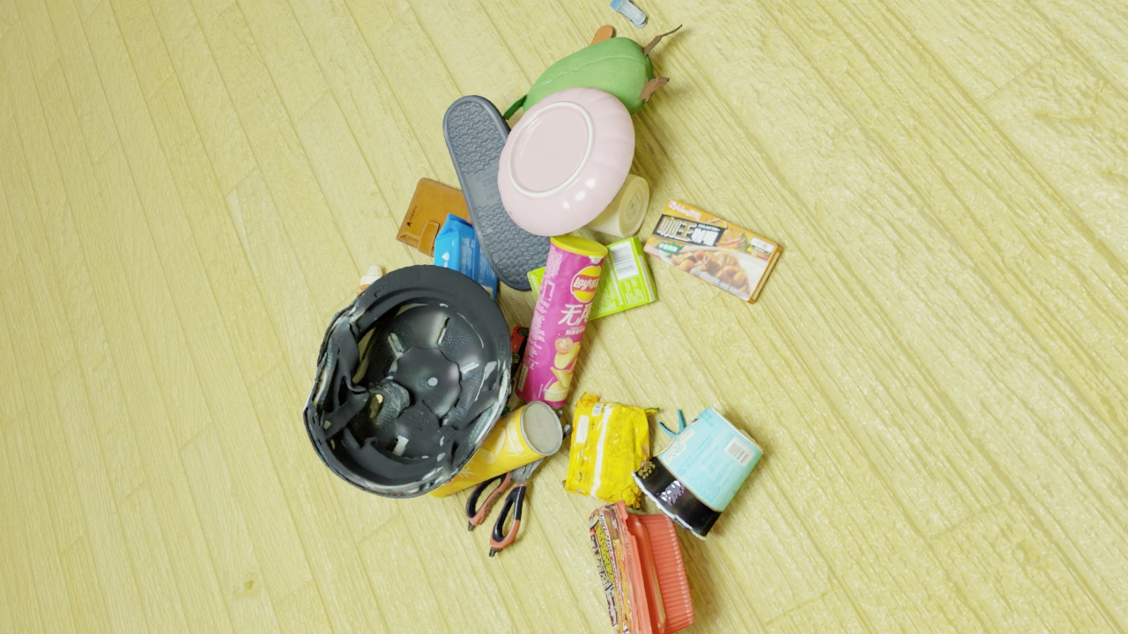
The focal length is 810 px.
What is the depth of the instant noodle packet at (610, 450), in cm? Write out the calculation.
Opposite edges: (621, 403), (601, 500)
Actual size parallel to the image plane ≈ 12.2 cm
Size in the image = √((621 - 601)² + (500 - 403)²) = 99 px
Depth = focal length × actual size / size in the image = 810 × 12.2 / 99 = 99.8 cm
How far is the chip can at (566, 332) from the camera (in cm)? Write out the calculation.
Opposite edges: (582, 237), (540, 401)
Actual size parallel to the image plane ≈ 21.2 cm
Size in the image = √((582 - 540)² + (401 - 237)²) = 169 px
Depth = focal length × actual size / size in the image = 810 × 21.2 / 169 = 101.6 cm
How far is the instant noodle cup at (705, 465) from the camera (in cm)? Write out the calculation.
Opposite edges: (726, 418), (660, 510)
Actual size parallel to the image plane ≈ 12.7 cm
Size in the image = √((726 - 660)² + (510 - 418)²) = 113 px
Depth = focal length × actual size / size in the image = 810 × 12.7 / 113 = 91.0 cm
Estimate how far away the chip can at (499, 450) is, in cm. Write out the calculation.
Opposite edges: (429, 493), (562, 441)
Actual size parallel to the image plane ≈ 18.4 cm
Size in the image = √((562 - 429)² + (493 - 441)²) = 143 px
Depth = focal length × actual size / size in the image = 810 × 18.4 / 143 = 104.2 cm
